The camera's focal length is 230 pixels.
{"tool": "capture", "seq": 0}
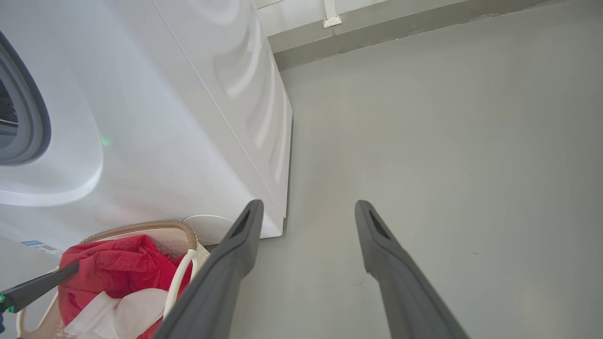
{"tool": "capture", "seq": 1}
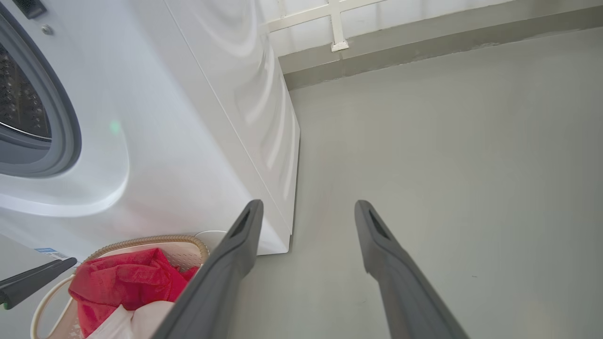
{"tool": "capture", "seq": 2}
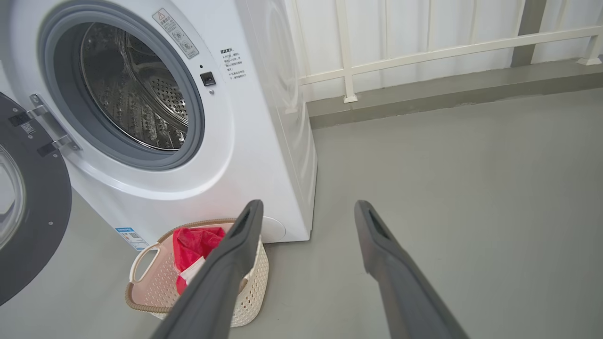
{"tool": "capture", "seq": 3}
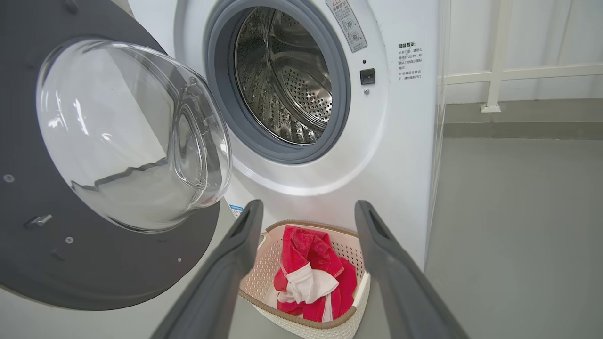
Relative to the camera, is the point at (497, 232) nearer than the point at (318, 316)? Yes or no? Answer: No
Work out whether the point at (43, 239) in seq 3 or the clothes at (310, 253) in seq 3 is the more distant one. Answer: clothes at (310, 253) in seq 3
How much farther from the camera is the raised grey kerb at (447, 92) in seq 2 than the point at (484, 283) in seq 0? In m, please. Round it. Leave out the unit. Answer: 0.74
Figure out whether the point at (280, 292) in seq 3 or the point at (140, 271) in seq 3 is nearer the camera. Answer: point at (140, 271) in seq 3
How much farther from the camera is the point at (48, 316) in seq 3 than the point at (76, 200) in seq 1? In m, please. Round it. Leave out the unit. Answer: 0.32
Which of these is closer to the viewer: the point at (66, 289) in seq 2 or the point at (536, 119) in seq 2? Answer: point at (66, 289) in seq 2
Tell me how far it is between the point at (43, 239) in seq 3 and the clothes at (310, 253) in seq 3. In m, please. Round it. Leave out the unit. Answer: 0.42
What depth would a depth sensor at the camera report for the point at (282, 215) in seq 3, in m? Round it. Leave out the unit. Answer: 0.66
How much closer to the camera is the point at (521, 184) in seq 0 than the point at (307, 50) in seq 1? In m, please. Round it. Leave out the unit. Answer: 0.62
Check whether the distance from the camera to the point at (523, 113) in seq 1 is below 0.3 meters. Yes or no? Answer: No
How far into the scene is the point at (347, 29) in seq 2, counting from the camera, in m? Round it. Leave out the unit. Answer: 1.08
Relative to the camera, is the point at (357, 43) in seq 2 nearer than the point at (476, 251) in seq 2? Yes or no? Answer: No
